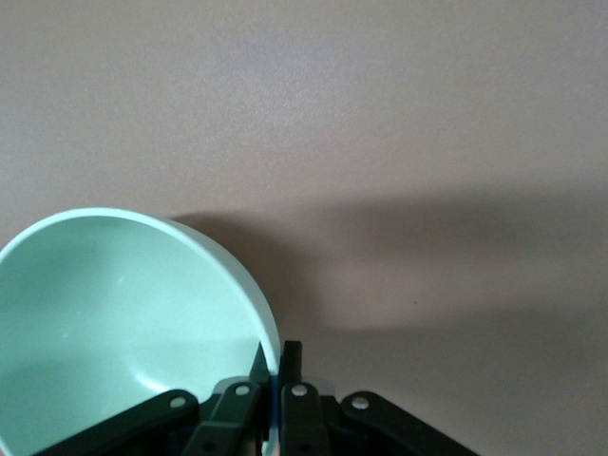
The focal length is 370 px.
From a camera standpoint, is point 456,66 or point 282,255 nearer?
point 456,66

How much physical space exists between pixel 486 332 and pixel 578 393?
0.051 m

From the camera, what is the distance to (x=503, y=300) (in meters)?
0.170

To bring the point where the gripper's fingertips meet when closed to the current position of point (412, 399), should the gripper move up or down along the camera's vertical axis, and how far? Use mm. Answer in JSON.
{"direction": "down", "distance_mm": 27}

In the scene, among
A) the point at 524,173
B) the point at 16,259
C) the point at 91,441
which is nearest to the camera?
the point at 91,441

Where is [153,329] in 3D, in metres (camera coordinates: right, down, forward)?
(-0.078, 0.051, 0.187)

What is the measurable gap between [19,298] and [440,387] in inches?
7.65

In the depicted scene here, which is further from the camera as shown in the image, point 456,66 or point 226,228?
point 226,228

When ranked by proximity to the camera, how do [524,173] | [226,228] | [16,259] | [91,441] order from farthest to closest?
1. [226,228]
2. [524,173]
3. [16,259]
4. [91,441]

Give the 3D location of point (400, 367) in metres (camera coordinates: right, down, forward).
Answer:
(0.047, 0.070, 0.185)

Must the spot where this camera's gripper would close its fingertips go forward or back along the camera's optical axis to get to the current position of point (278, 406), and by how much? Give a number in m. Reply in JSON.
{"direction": "back", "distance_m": 0.041}

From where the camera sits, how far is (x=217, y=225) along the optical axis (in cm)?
18.8

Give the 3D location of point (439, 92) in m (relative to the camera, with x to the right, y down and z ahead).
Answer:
(0.058, -0.060, 0.159)

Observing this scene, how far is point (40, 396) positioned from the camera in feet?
0.533

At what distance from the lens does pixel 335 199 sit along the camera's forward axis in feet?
0.576

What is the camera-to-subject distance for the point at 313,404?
0.361 feet

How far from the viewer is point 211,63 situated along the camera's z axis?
0.570 feet

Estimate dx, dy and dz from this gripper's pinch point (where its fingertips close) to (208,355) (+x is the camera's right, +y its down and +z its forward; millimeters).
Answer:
(-39, 5, 24)

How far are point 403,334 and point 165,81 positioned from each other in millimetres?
171

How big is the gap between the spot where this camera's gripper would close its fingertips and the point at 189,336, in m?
0.055

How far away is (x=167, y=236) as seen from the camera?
0.164m

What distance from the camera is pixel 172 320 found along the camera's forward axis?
0.186 m

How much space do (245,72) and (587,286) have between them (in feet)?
0.603

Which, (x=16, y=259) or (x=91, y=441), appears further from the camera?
(x=16, y=259)

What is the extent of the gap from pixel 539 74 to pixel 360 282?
0.118 metres

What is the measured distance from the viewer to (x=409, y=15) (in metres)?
0.156

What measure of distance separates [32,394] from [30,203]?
0.104 m
